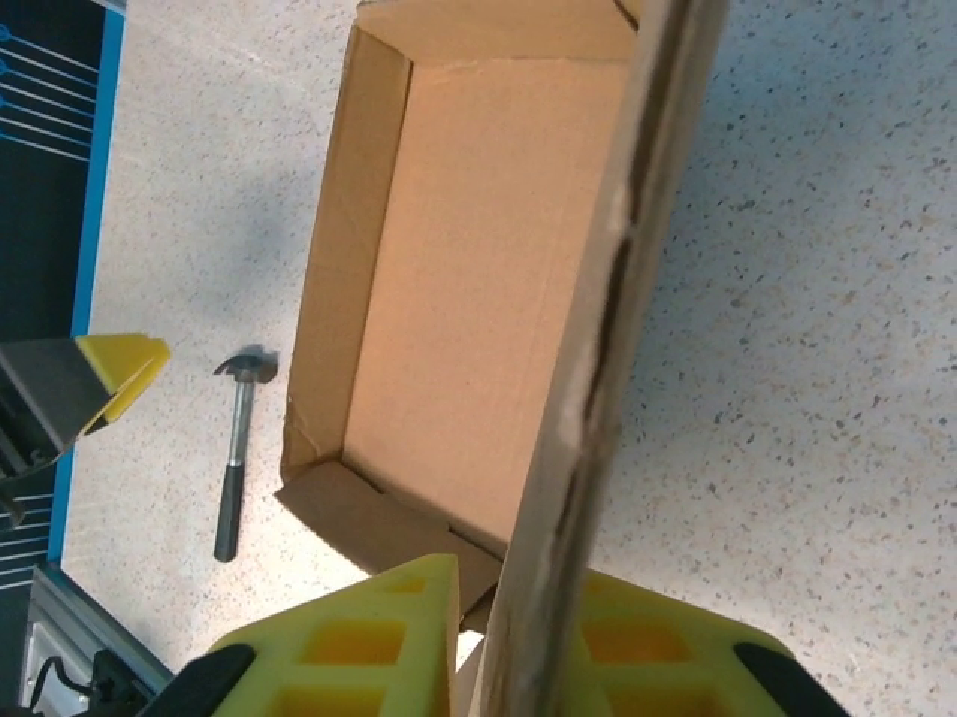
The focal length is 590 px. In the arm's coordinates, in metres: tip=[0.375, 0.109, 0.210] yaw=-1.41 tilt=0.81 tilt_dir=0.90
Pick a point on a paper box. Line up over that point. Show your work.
Paper box: at (464, 299)
Spot straight below the gripper: (749, 480)
Error right in the image ≈ -0.140 m
Error up in the image ≈ 0.096 m
Image right, in the arm's axes = (cos(yaw), sin(yaw)) = (cos(-1.41), sin(-1.41)) = (0.160, -0.987)
Image up, in the arm's axes = (-sin(yaw), cos(yaw)) = (0.987, 0.160)
Move = error right * image right + error up * image up = -0.140 * (0.160, -0.987) + 0.096 * (0.987, 0.160) = (0.072, 0.154) m
Goal = tip + move = (0.375, 0.109) + (0.072, 0.154) = (0.447, 0.263) m
Distance to move = sqrt(0.072^2 + 0.154^2) = 0.170 m
Already lined up (within 0.02 m)? 0.170 >= 0.02, so no
